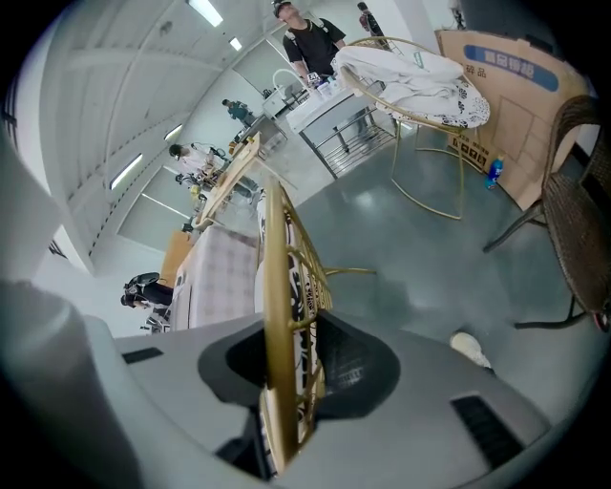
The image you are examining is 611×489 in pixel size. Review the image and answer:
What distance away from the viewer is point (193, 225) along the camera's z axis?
4076 millimetres

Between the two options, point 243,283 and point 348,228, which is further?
point 348,228

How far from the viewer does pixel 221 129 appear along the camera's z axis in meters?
4.095

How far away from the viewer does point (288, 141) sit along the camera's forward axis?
2717mm

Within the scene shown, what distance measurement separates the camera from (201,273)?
0.417m

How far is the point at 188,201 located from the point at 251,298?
6.118 m

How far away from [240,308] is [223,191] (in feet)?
5.325

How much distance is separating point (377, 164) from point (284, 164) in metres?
1.934

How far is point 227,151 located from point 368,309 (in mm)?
7015

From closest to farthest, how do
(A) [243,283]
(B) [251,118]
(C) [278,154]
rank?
(A) [243,283]
(C) [278,154]
(B) [251,118]

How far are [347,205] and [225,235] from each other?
77.4 cm

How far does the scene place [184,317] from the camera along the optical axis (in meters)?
0.408

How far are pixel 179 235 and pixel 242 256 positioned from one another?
474.8cm

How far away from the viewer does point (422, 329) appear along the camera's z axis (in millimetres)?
477

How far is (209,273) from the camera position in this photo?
433mm

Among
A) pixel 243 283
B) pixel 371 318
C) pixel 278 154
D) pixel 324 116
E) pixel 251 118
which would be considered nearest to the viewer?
pixel 243 283

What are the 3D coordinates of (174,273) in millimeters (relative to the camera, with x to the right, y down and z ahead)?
(-3401, 814, 2940)

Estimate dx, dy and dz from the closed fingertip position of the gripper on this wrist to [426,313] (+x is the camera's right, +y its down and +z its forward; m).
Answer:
(0.553, 0.268, 0.387)

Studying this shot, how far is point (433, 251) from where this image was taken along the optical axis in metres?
0.559

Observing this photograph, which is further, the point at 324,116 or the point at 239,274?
the point at 324,116

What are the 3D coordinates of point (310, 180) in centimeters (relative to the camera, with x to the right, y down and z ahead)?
(7.6, -79.5, 177.3)

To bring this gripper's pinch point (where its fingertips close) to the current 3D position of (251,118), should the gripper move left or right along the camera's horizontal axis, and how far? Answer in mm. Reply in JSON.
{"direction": "left", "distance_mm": 1610}

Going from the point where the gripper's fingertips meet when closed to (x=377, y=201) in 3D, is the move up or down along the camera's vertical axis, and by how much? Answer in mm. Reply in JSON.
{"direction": "up", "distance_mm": 313}

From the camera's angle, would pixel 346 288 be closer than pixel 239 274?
No

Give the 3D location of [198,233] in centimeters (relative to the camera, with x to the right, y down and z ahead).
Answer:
(-355.4, -29.6, 414.5)

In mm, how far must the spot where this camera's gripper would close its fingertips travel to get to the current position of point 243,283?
491

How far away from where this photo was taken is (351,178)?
1015 millimetres
